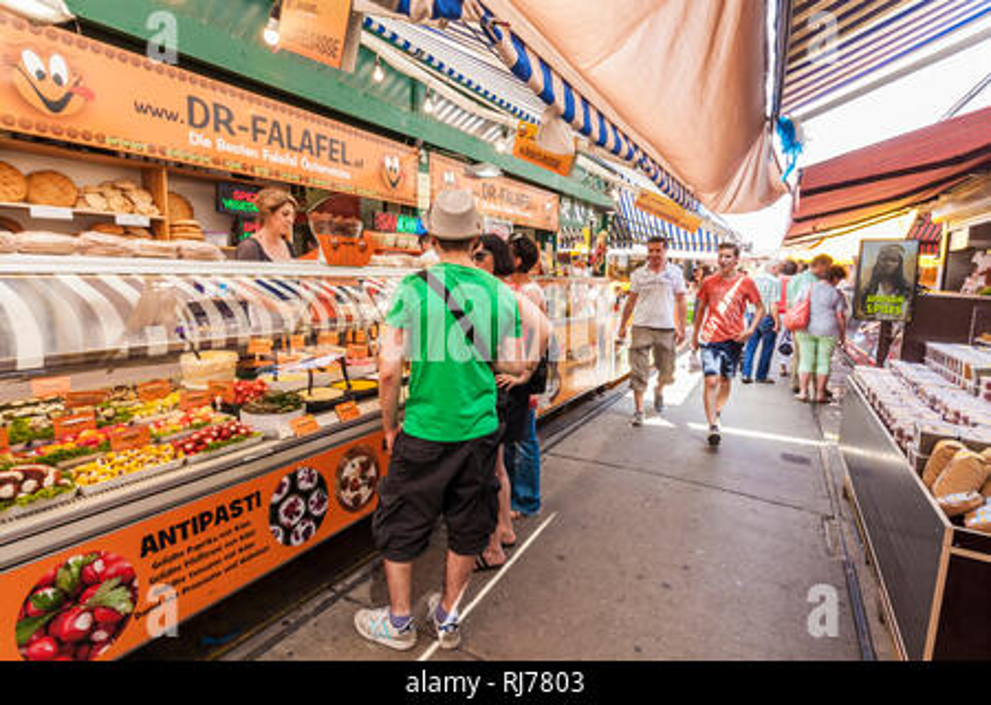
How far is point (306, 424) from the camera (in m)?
2.688
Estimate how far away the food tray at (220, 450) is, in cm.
237.5
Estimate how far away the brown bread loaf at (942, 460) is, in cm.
214.9
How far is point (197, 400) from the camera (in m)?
2.725
